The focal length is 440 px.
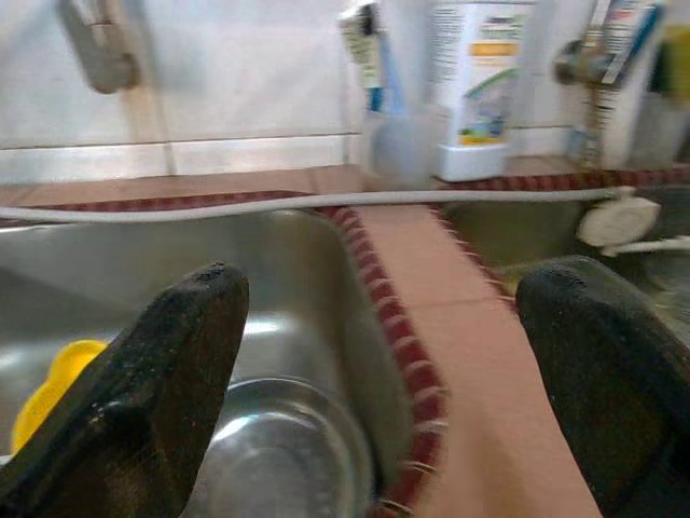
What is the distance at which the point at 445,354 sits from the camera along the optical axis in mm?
246

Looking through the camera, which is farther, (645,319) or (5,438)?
(5,438)

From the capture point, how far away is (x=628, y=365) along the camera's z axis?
6.4cm

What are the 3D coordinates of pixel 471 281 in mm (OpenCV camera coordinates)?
(91, 18, 306)

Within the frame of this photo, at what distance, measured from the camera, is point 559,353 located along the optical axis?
8.3 cm

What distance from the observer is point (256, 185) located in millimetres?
454

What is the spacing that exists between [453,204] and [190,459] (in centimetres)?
37.5

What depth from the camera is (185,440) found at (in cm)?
6.8

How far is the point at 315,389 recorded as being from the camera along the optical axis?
0.353m

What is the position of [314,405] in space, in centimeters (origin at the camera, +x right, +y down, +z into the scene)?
(-2.4, 12.3, 35.7)

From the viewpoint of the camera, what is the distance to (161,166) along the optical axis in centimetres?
46.7

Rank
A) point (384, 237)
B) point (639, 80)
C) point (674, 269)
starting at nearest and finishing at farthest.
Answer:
1. point (384, 237)
2. point (639, 80)
3. point (674, 269)

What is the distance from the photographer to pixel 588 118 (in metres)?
0.478

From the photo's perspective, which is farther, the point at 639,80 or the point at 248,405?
the point at 639,80

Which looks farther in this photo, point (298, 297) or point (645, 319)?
point (298, 297)

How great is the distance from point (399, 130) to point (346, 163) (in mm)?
128

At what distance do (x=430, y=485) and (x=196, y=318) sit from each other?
0.502 ft

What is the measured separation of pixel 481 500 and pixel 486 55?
36.4 cm

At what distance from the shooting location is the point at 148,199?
41.8cm

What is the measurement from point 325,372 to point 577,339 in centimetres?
35.3

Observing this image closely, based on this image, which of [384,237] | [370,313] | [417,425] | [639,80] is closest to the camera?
[417,425]

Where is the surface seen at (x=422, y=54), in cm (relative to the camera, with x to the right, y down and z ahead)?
(8.4, -21.3, 45.5)

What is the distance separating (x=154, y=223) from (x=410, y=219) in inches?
9.26
